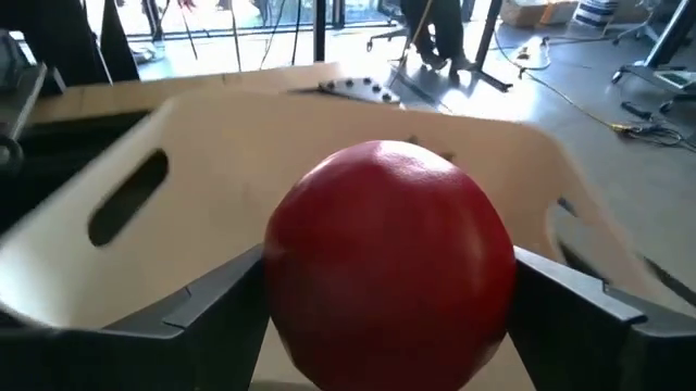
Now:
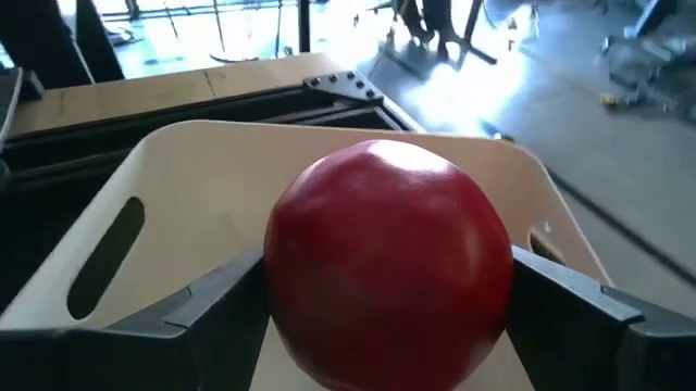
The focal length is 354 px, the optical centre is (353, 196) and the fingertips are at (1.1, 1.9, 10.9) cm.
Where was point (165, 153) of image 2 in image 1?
[190, 117]
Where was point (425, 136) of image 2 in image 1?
[445, 117]
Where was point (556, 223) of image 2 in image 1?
[576, 203]
